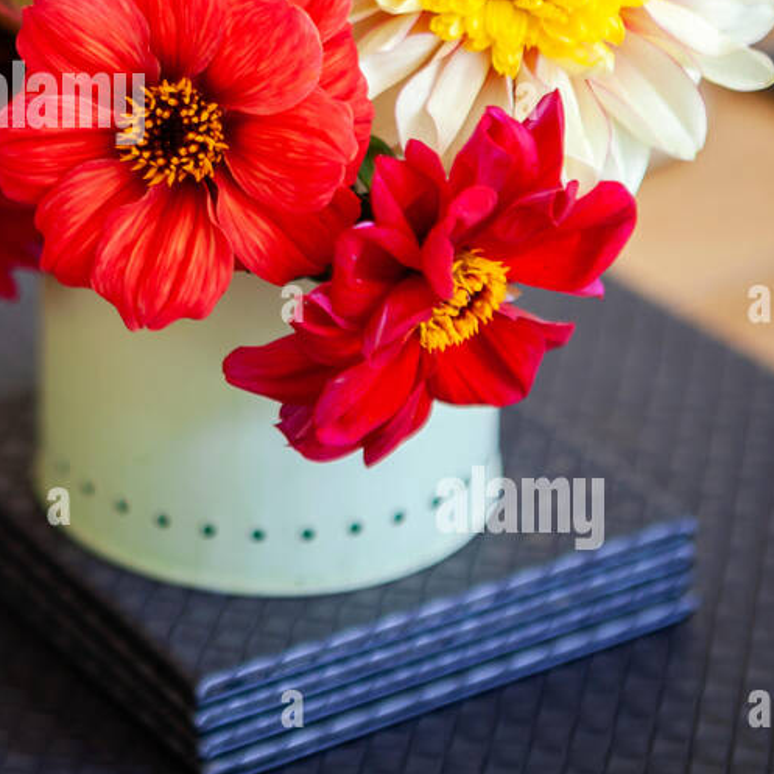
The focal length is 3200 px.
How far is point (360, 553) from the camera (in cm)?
67.6
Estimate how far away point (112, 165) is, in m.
0.612
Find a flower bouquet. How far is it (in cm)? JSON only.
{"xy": [298, 39], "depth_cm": 59.5}
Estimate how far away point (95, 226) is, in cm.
60.9
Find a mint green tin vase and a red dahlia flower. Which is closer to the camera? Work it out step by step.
Mint green tin vase: at (228, 461), depth ≈ 67.0 cm
Red dahlia flower: at (438, 288), depth ≈ 59.9 cm
Depths: 59.9 < 67.0
Answer: red dahlia flower
